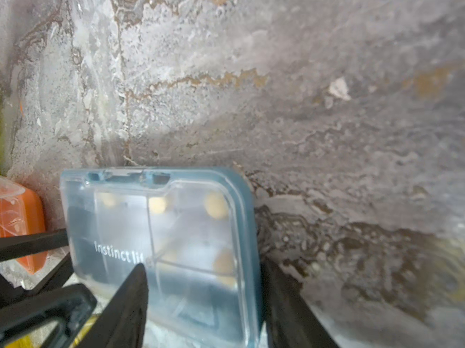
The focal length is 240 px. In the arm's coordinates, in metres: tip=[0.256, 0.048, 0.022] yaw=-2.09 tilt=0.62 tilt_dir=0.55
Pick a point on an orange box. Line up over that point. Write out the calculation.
Orange box: pixel (18, 212)
Going straight down, the gripper lands at: (209, 276)
Error right in the image ≈ -0.181 m
Error up in the image ≈ -0.020 m (as if seen from straight overhead; perspective puts the point's pixel above the landing spot)
Image right, in the arm's axes = (cos(yaw), sin(yaw)) = (cos(-2.09), sin(-2.09)) = (-0.496, -0.868)
Image up, in the arm's axes = (-sin(yaw), cos(yaw)) = (0.868, -0.496)
Move = error right · image right + error up · image up = -0.181 · (-0.496, -0.868) + (-0.020) · (0.868, -0.496) = (0.072, 0.167) m
Goal = tip + move = (0.256, 0.048) + (0.072, 0.167) = (0.328, 0.215) m
Distance to move = √(0.072² + 0.167²) = 0.182 m
Lined up before moving (within 0.02 m)? 0.182 ≥ 0.02, so no
